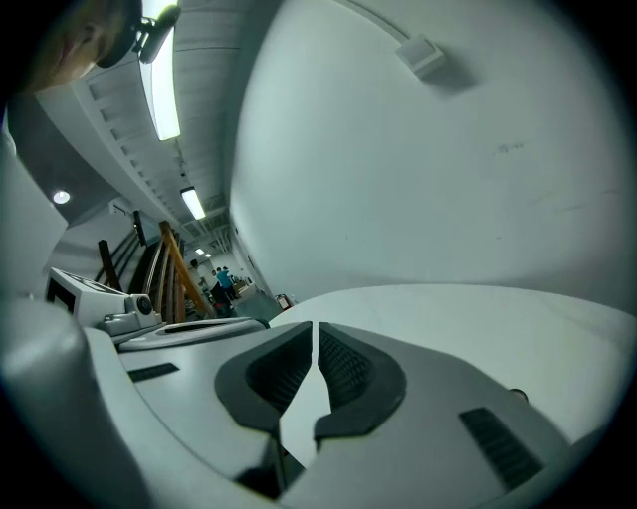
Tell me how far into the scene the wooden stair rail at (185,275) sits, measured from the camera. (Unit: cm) 220.1 centimeters
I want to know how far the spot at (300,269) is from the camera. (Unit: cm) 124.6 centimeters
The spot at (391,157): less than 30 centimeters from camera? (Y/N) N
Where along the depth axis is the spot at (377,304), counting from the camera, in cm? 47.4 centimeters
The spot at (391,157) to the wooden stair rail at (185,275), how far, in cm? 318.1 centimeters
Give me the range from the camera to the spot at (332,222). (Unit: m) 0.671 meters
